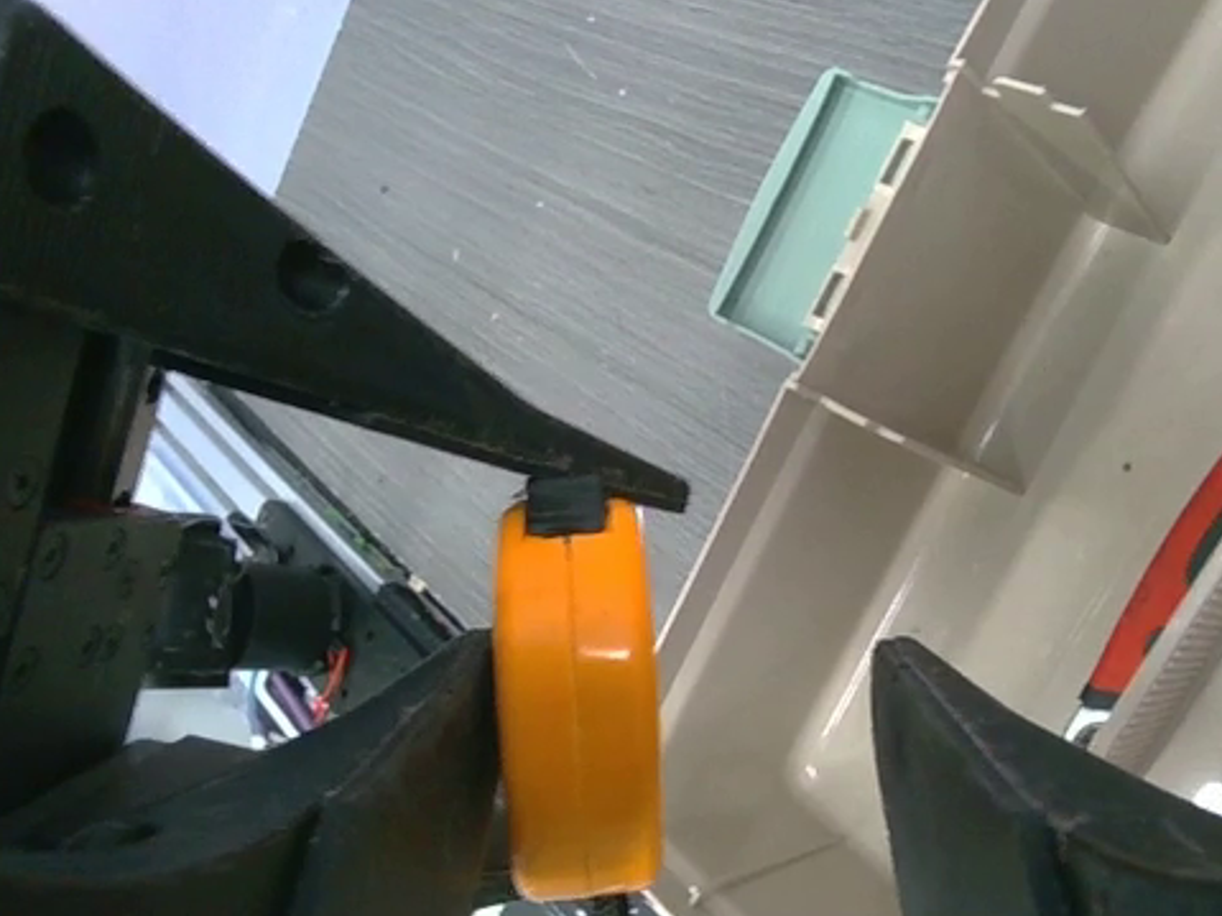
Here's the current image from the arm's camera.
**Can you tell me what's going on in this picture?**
A black robotic gripper is next to an orange object beside an open beige compartmented box with a pale green latch, on a grey wood-grain surface.

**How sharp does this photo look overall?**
Slightly soft and a bit grainy

**Work out how far the orange tape measure at <577, 702> is from the camera's viewpoint. [cm] Digits only.**
12.5

**From the image, estimate how long the orange tape measure at <577, 702> really is. [cm] Digits only.**
5.0

**Please work out how wide the orange tape measure at <577, 702> is. [cm] Digits only.**
2.0

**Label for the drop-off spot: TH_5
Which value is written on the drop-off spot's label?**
The label's value is TH_5.

